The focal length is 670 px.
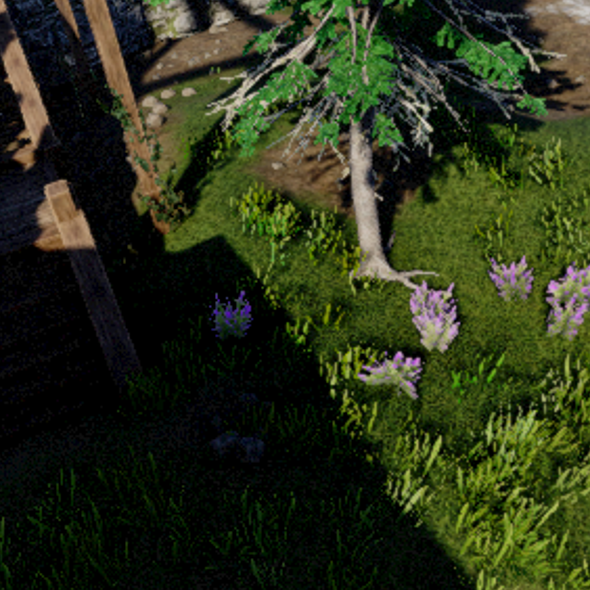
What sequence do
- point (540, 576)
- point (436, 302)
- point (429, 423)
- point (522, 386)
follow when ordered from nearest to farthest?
point (540, 576) < point (429, 423) < point (522, 386) < point (436, 302)

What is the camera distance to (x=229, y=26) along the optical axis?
19502mm

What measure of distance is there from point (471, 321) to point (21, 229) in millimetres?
6364

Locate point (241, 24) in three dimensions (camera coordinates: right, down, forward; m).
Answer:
(-1.59, -7.50, 19.46)

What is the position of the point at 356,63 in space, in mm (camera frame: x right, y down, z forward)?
(608, -2391, 7363)

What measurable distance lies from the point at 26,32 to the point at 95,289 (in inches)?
472

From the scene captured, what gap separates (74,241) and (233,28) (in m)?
12.6

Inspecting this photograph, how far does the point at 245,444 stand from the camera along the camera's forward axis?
6724 millimetres

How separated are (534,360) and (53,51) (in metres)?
15.0

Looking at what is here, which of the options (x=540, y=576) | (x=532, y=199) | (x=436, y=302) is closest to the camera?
(x=540, y=576)

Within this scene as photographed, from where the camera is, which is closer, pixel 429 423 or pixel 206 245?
pixel 429 423

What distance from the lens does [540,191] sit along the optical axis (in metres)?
11.0

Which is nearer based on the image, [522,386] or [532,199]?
[522,386]

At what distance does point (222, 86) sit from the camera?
1605cm

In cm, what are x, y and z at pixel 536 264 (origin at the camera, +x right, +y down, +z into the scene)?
(339, -38, 995)

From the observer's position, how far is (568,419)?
7785mm

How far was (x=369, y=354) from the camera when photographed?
8.58m

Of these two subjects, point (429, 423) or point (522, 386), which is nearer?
point (429, 423)

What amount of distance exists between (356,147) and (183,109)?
653 cm

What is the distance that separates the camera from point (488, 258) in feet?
33.2

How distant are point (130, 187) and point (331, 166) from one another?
12.3 feet

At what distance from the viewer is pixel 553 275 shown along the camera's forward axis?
9.73 meters

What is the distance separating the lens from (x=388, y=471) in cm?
682
